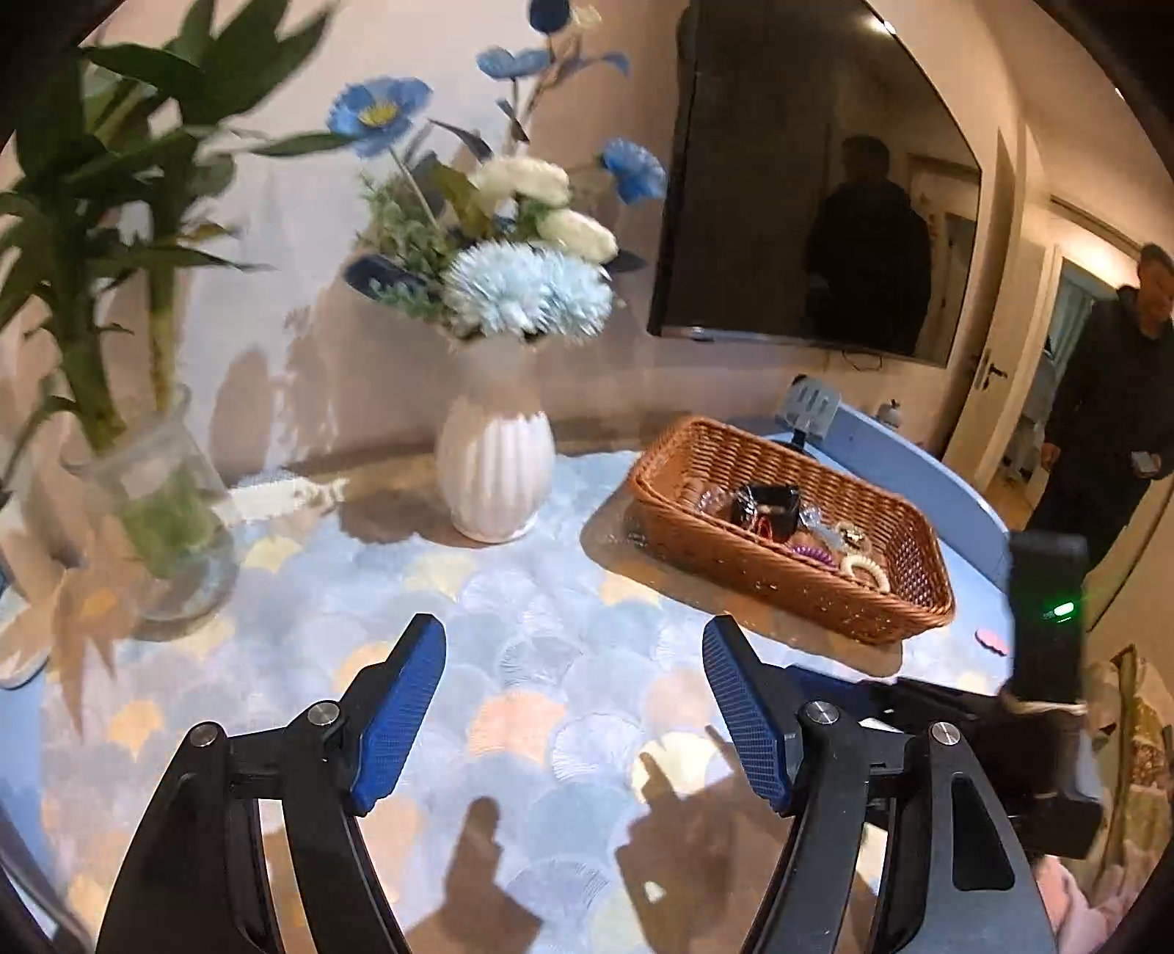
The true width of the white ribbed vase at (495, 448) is 8.6 centimeters.
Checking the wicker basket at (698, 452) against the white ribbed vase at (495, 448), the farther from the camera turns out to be the wicker basket.
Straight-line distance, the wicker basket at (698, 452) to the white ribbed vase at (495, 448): 24.3 centimeters.
